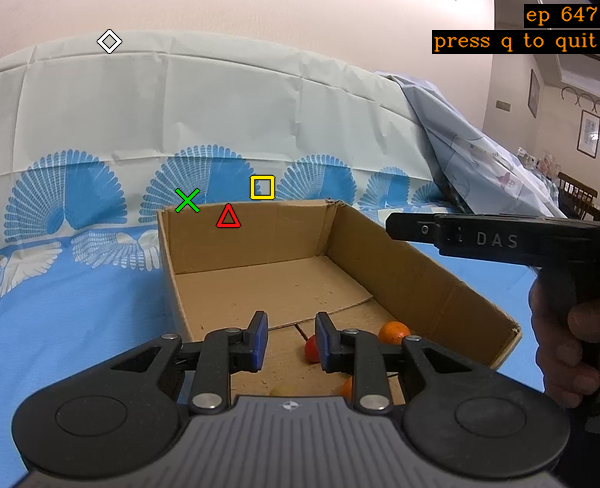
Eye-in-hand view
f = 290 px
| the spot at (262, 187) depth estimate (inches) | 25.6 |
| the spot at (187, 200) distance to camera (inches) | 21.7 |
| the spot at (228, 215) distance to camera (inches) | 14.8 |
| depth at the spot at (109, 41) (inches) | 13.9 |
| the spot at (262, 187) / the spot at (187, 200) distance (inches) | 7.1 |
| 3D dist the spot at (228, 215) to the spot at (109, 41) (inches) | 17.8 |
